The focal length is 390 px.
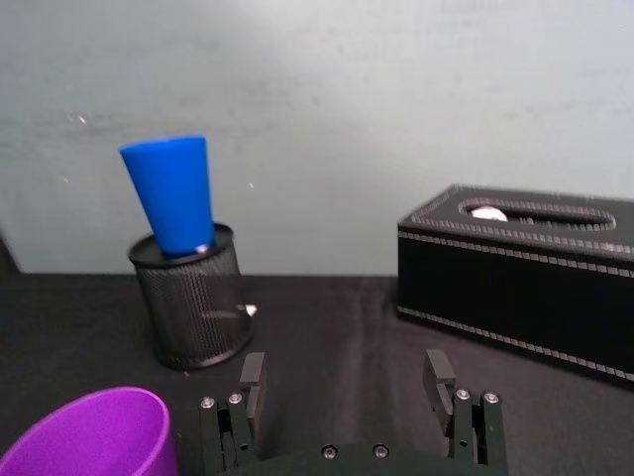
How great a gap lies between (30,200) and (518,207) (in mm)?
944

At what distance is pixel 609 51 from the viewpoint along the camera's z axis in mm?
526

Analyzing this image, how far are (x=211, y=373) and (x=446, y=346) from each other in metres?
0.191

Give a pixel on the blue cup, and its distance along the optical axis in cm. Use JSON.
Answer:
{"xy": [175, 194], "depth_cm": 27.9}

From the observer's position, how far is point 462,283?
0.307 metres

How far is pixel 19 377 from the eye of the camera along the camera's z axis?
1.076 ft

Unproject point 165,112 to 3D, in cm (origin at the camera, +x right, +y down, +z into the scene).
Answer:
(-26.9, -22.6, 69.4)

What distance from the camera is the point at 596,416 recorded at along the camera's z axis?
24.2 cm

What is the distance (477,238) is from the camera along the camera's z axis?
0.285 metres

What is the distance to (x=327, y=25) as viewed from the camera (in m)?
0.585

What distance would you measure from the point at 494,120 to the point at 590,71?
13.4 centimetres

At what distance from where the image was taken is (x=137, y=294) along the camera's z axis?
0.450 m

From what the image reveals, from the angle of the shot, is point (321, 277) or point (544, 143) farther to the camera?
point (544, 143)

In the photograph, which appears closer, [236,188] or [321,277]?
[321,277]

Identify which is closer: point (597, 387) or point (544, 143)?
point (597, 387)

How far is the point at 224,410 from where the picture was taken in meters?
0.140

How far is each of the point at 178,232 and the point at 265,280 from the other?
0.176 metres

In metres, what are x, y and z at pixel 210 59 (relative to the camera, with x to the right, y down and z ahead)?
(-0.175, -0.296, 0.641)
